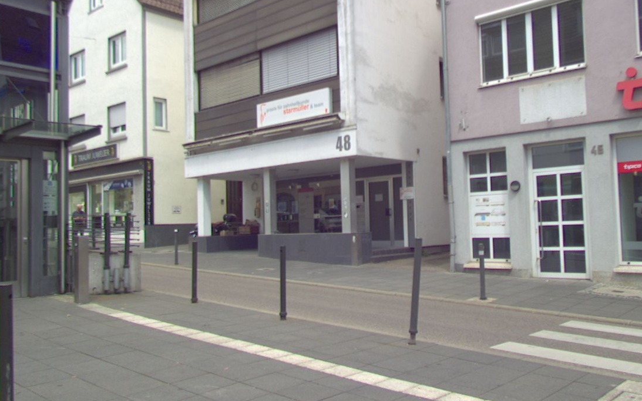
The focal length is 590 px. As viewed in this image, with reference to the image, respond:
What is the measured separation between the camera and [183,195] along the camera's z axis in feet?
79.2

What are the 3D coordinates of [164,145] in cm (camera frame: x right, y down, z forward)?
(-624, -214, 2357)

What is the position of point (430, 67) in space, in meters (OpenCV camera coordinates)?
(3.49, -4.12, 18.42)

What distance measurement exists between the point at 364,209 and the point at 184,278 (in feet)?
23.9

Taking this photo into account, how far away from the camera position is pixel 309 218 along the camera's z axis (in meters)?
20.6

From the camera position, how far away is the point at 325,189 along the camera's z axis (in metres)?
25.6

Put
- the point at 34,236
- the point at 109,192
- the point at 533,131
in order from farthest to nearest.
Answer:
the point at 109,192 → the point at 533,131 → the point at 34,236

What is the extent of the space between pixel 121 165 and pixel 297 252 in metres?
10.4

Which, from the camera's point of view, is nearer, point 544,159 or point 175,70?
point 544,159

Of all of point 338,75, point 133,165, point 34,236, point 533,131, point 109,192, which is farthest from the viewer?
point 109,192

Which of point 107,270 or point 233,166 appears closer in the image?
point 107,270

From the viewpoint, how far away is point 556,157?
13.8 meters

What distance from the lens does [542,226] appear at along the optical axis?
475 inches

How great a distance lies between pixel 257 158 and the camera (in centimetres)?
1817

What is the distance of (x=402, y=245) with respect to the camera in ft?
58.9

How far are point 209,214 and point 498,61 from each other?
11.0 meters

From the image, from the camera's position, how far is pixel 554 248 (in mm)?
12040

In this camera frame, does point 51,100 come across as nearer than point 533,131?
Yes

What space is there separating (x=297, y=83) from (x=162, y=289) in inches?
330

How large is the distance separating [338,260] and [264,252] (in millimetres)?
2980

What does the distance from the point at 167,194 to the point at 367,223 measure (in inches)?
356

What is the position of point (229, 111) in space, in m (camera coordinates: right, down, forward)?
(-2.99, -2.82, 19.25)

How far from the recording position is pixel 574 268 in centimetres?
1170
